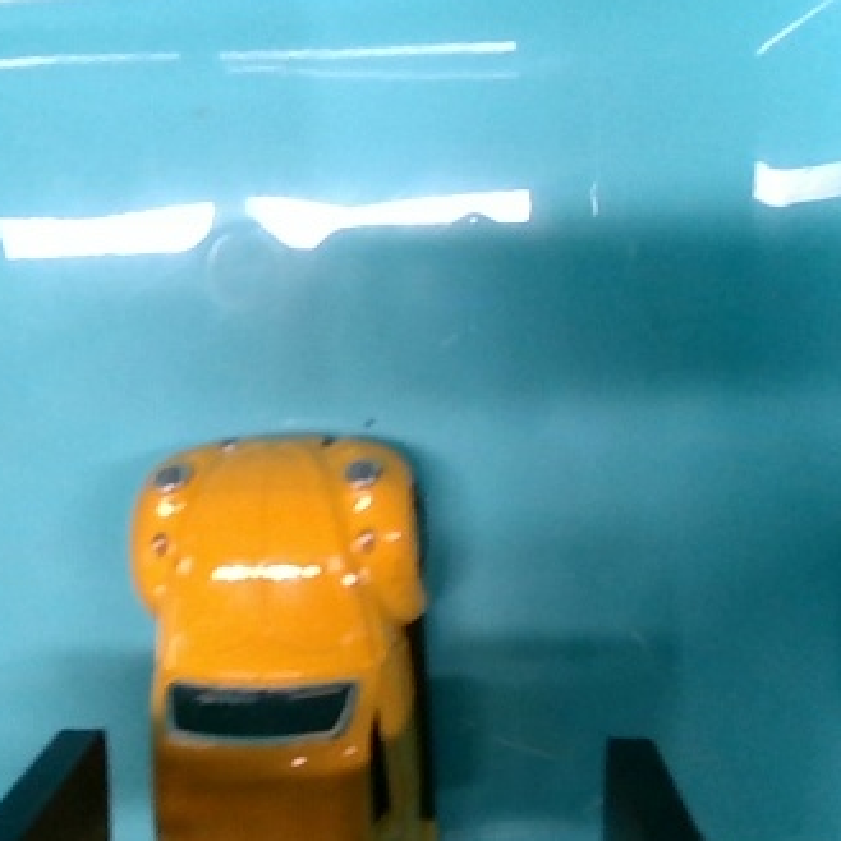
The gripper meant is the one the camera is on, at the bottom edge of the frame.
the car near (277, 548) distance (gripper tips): 0.045 meters
